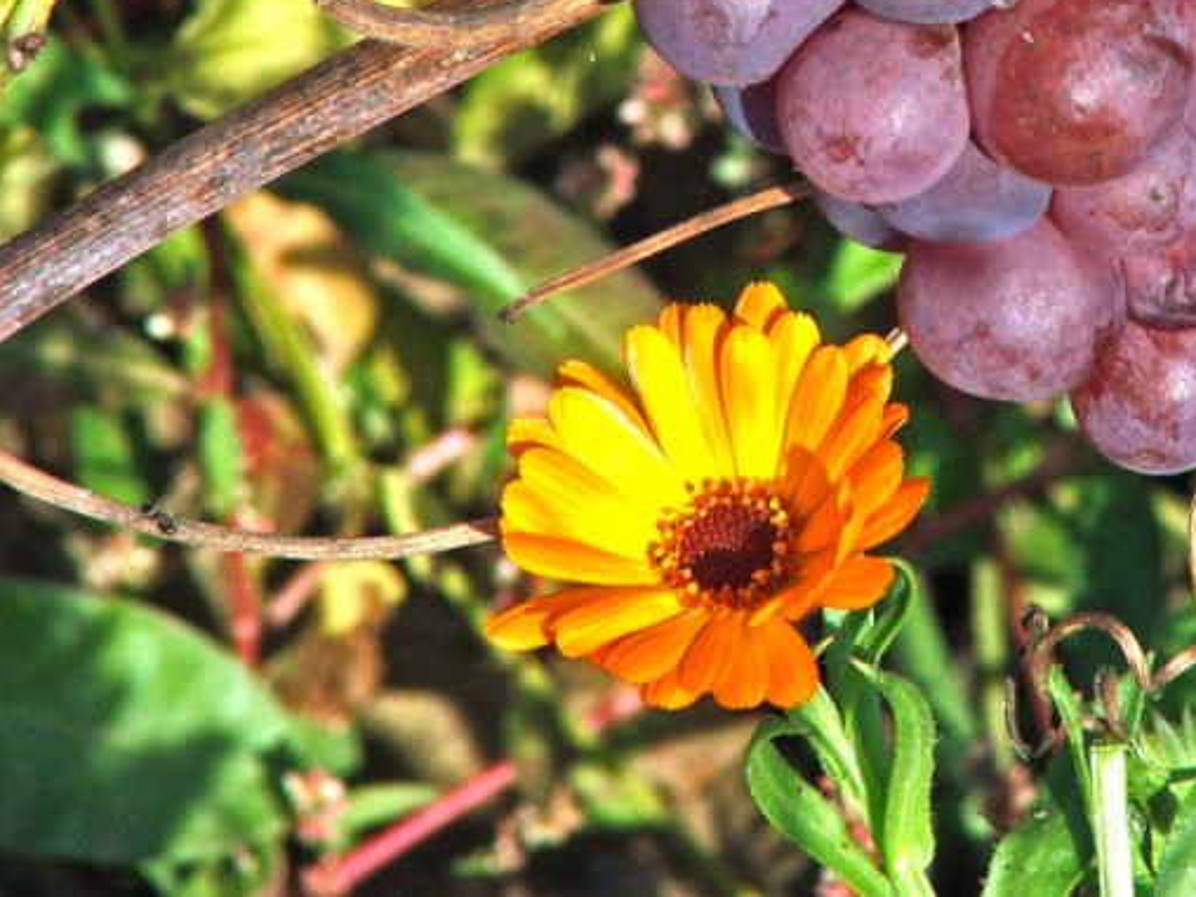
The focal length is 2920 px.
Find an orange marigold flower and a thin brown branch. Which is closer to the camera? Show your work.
Orange marigold flower: pixel (709, 502), depth ≈ 25.9 cm
Thin brown branch: pixel (658, 243), depth ≈ 22.2 cm
Compare the depths: 22.2 < 25.9
Answer: thin brown branch
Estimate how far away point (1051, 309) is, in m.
0.211
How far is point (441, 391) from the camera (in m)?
0.374
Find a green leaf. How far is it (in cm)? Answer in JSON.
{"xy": [481, 246], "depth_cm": 33.9}
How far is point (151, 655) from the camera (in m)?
0.342
